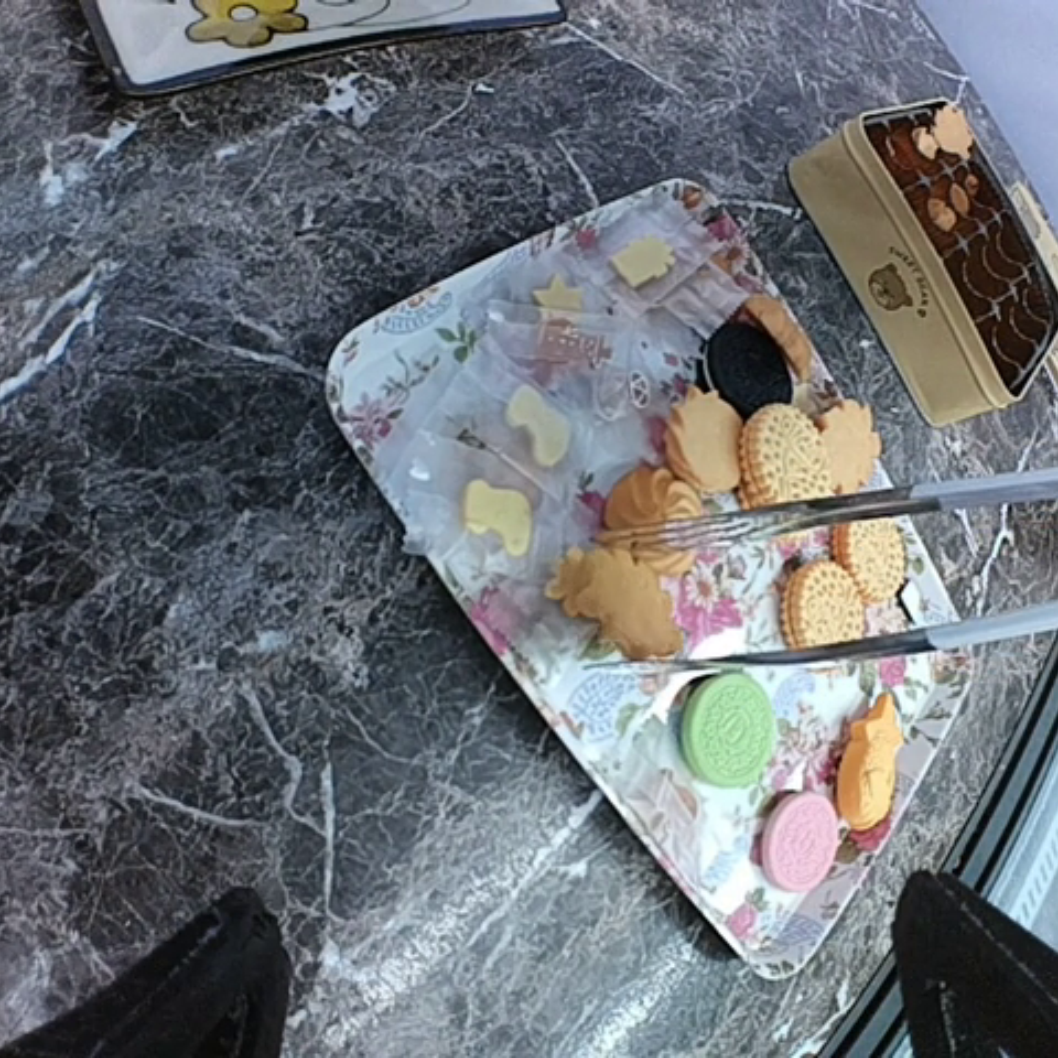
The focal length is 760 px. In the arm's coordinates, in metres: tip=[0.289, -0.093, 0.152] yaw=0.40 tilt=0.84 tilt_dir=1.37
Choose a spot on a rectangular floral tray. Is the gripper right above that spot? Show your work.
Rectangular floral tray: at (364, 378)
Going straight down, the gripper lands at: (342, 812)
Offset right in the image ≈ -0.001 m
Offset up in the image ≈ 0.133 m
Image right, in the arm's axes = (cos(yaw), sin(yaw)) = (cos(0.40), sin(0.40)) = (0.921, 0.389)
Image up, in the arm's axes = (-sin(yaw), cos(yaw)) = (-0.389, 0.921)
Move = offset right · image right + offset up · image up = -0.001 · (0.921, 0.389) + 0.133 · (-0.389, 0.921) = (-0.053, 0.122) m
New position = tip + move = (0.289, -0.093) + (-0.053, 0.122) = (0.236, 0.029) m
Length of the move = √((-0.053)² + 0.122²) = 0.133 m
Lined up (within 0.02 m)? 0.133 ≥ 0.02, so no
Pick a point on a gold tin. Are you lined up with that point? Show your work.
Gold tin: at (882, 276)
Going straight down, the gripper lands at: (342, 812)
Offset right in the image ≈ 0.263 m
Offset up in the image ≈ 0.253 m
Image right, in the arm's axes = (cos(yaw), sin(yaw)) = (cos(0.40), sin(0.40)) = (0.921, 0.389)
Image up, in the arm's axes = (-sin(yaw), cos(yaw)) = (-0.389, 0.921)
Move = offset right · image right + offset up · image up = 0.263 · (0.921, 0.389) + 0.253 · (-0.389, 0.921) = (0.144, 0.335) m
New position = tip + move = (0.289, -0.093) + (0.144, 0.335) = (0.433, 0.242) m
Length of the move = √(0.144² + 0.335²) = 0.365 m
Lined up (within 0.02 m)? 0.365 ≥ 0.02, so no
